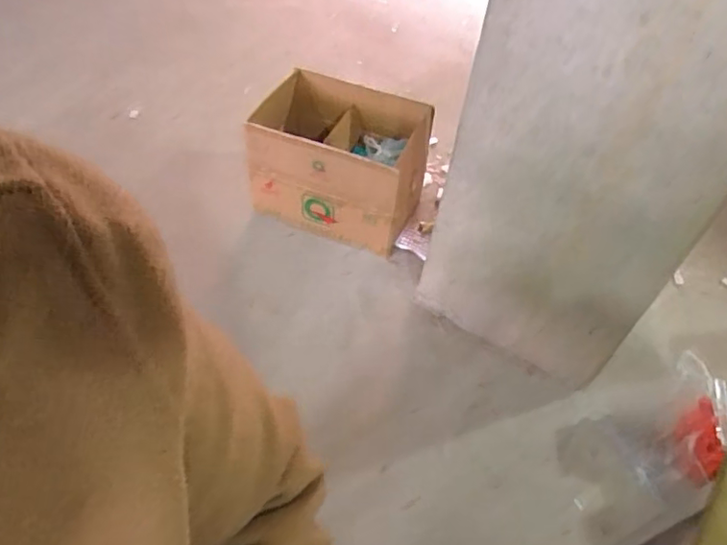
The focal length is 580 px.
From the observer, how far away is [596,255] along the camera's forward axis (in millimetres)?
1049

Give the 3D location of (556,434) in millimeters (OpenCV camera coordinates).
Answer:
(415, 347, 1238)

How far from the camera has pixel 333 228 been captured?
1486 mm

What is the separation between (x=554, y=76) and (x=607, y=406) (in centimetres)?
73.1

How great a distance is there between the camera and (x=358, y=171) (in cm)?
133.2

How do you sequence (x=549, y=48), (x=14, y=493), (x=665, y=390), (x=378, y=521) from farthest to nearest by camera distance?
(x=665, y=390) > (x=378, y=521) > (x=549, y=48) > (x=14, y=493)

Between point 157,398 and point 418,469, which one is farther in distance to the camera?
point 418,469

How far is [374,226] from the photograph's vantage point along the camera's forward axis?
1.432m

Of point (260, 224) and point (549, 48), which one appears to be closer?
point (549, 48)

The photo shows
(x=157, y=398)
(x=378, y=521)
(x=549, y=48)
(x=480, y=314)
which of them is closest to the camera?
(x=157, y=398)

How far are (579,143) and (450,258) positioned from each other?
42.3 centimetres

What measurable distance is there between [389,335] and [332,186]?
0.381m

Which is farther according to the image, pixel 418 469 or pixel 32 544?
pixel 418 469

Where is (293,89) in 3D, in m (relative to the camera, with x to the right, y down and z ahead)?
(-0.186, -0.486, 1.536)

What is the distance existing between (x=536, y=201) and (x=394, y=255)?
0.553 meters

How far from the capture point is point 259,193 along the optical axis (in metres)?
1.479

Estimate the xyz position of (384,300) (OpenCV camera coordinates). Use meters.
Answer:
(0.053, 0.071, 1.437)

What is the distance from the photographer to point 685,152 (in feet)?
2.740

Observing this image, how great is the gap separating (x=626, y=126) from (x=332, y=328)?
80.8 cm

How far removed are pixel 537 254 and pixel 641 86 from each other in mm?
391

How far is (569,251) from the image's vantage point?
1082 mm

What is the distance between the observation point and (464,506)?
111.9 cm

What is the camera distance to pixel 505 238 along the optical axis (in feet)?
3.759
